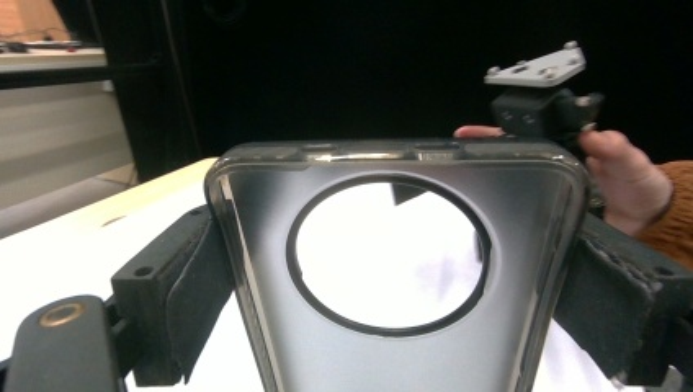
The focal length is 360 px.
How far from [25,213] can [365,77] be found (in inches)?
66.77

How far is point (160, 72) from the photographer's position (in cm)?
128.3

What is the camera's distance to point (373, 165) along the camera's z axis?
74mm

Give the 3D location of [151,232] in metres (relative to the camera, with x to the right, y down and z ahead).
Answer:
(-0.211, 0.040, 0.381)

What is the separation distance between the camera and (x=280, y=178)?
7.7 cm

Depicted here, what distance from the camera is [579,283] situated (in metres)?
0.076

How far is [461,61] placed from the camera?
104.7cm

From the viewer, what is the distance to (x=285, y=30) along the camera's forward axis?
4.043 feet

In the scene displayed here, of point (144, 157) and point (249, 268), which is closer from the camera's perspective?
point (249, 268)

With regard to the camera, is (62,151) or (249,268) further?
(62,151)

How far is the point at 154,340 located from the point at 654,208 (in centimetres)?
31.7

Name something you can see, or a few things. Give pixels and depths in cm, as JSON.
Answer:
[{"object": "smoky case", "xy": [270, 221], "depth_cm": 8.1}]

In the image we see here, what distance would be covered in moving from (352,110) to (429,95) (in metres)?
0.268

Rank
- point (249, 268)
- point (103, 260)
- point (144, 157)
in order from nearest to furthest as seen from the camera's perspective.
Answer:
point (249, 268)
point (103, 260)
point (144, 157)

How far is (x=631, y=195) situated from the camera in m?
0.248

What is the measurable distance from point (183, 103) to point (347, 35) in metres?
0.682

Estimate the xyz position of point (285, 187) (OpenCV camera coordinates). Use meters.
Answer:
(-0.013, -0.002, 0.077)

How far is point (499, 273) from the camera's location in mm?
81
